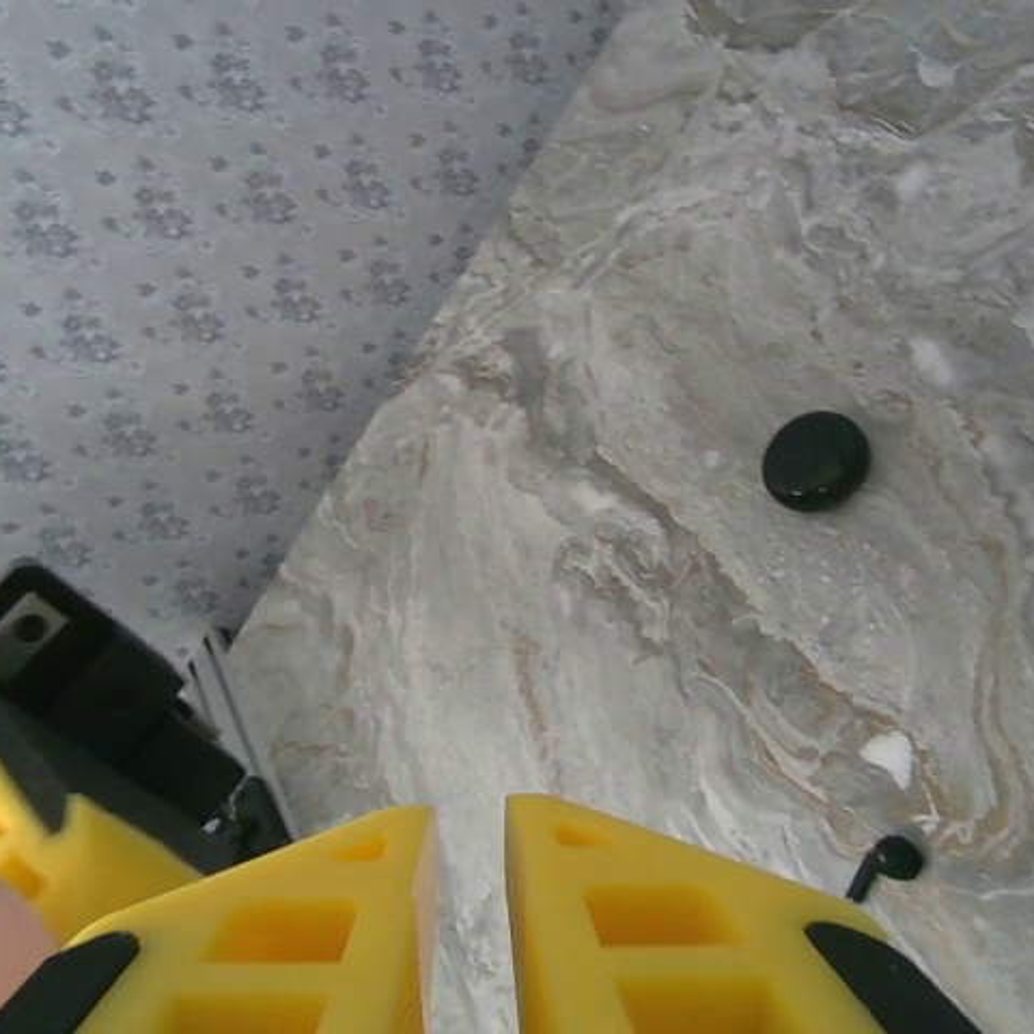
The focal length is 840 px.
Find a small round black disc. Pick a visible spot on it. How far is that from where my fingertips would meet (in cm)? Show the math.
Where the fingertips would meet: at (469, 835), depth ~ 9.4 cm
Small round black disc: at (817, 457), depth ~ 38.2 cm
Ahead = object depth - fingertip depth = 38.2 - 9.4 = 28.8 cm
Right of the fingertips ~ 16.2 cm
Down from the fingertips ~ -6.2 cm
Total distance = sqrt(ahead**2 + right**2 + down**2) = sqrt(28.8**2 + 16.2**2 + (-6.2)**2) = 33.6 cm
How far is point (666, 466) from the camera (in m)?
0.471
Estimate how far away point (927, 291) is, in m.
0.394
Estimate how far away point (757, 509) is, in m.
0.417
